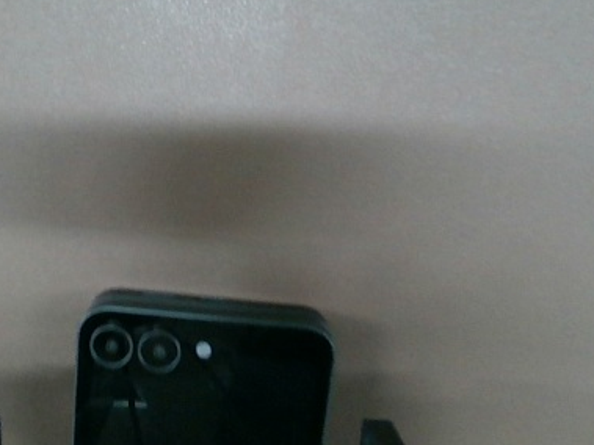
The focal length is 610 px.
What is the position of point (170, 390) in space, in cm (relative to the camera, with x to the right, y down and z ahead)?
(-3.4, 4.5, 16.2)

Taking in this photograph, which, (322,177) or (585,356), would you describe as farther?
(585,356)

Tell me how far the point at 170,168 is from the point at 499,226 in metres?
0.09

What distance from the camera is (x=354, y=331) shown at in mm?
182

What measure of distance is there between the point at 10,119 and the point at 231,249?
71mm

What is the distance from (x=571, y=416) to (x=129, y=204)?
0.482 feet

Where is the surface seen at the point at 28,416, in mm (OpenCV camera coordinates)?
(-82, 59, 179)

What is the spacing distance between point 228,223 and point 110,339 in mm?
45

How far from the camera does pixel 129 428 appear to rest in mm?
163

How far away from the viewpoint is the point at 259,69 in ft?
0.53

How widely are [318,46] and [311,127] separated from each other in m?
0.02

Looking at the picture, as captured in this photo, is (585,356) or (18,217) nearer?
(18,217)

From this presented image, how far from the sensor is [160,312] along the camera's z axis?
15.8 centimetres

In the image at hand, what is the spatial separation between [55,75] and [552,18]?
13.4 centimetres

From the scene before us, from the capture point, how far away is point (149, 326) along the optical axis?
0.16 meters

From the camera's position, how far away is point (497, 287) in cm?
18.4

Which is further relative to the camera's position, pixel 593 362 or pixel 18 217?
pixel 593 362

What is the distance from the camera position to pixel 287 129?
16.7 centimetres

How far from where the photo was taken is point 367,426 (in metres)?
0.15

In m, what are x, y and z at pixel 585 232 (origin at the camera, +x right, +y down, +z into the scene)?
(0.081, 0.003, 0.182)

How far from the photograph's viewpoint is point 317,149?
0.17 meters
